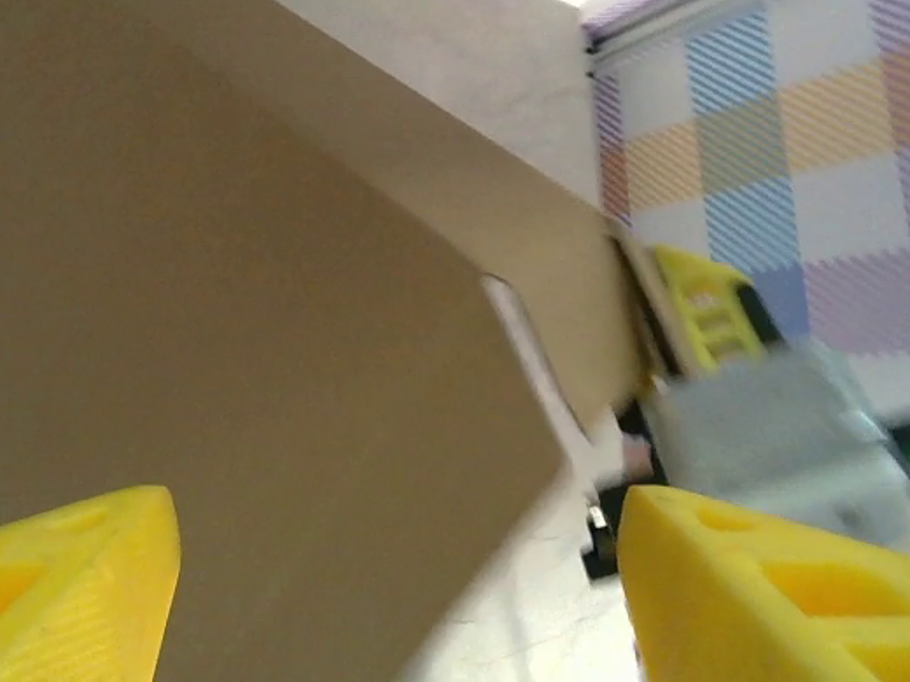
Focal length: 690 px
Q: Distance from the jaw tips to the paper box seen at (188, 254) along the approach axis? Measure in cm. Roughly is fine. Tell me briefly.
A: 9cm.
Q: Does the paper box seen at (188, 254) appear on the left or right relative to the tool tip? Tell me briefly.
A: Left.
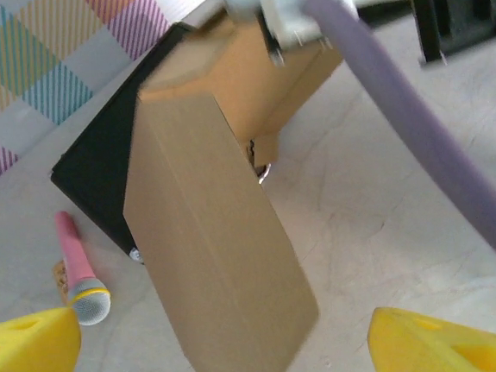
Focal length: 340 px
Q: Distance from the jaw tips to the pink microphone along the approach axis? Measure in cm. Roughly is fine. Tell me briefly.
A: 25cm.
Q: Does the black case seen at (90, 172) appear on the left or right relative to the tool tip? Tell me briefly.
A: Left.
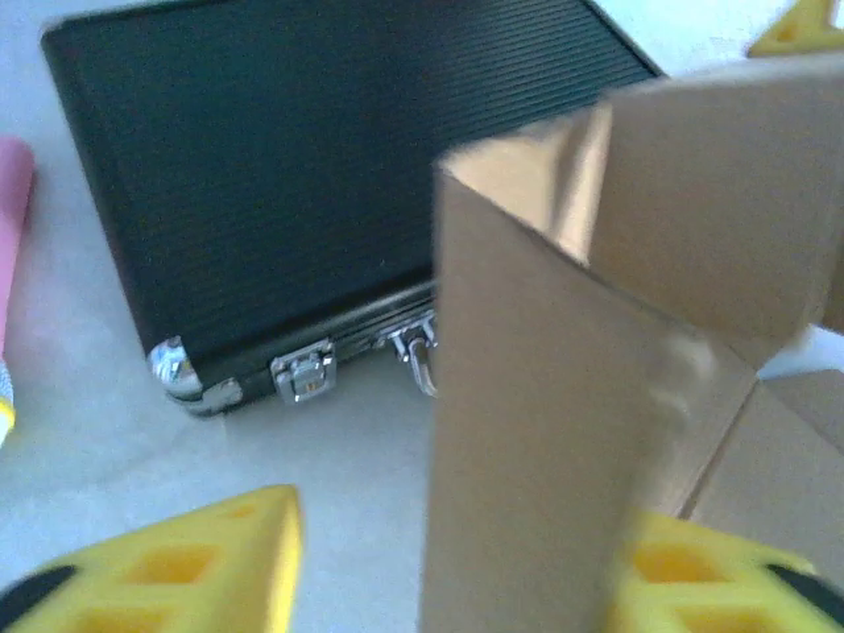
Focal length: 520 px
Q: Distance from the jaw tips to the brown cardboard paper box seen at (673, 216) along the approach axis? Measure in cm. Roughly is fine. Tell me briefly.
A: 4cm.
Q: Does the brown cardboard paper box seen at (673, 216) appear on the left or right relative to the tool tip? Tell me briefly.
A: Right.
